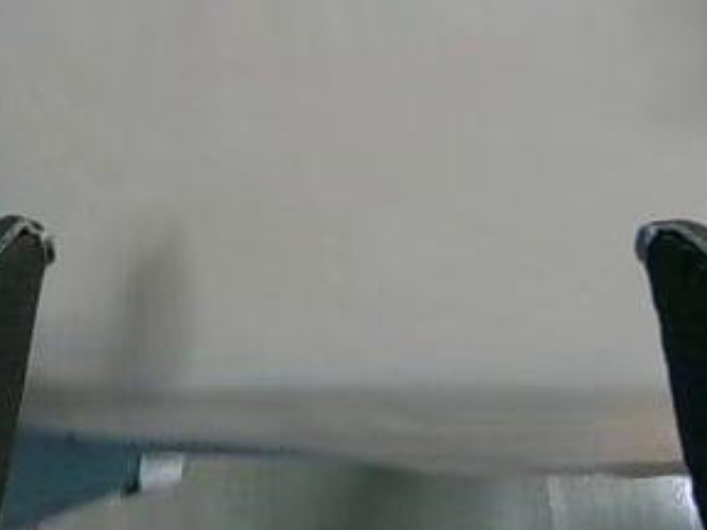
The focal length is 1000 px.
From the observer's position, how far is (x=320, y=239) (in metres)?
0.34

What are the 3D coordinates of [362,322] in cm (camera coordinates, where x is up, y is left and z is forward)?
(-1.8, -0.2, 33.6)

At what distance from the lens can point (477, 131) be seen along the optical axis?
0.34 m

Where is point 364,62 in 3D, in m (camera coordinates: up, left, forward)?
(0.072, -0.004, 0.346)

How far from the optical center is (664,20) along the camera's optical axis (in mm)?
324

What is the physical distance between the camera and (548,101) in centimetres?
33.0

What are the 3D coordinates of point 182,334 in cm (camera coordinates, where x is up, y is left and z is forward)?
(-2.3, 5.9, 34.5)

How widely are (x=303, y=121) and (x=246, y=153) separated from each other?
2.3cm

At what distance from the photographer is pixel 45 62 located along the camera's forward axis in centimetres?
36.7

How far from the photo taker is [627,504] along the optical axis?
73.9cm

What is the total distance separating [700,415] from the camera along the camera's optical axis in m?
0.10

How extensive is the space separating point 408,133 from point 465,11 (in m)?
0.05

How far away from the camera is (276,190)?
1.138 ft

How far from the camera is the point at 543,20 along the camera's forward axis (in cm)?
33.4
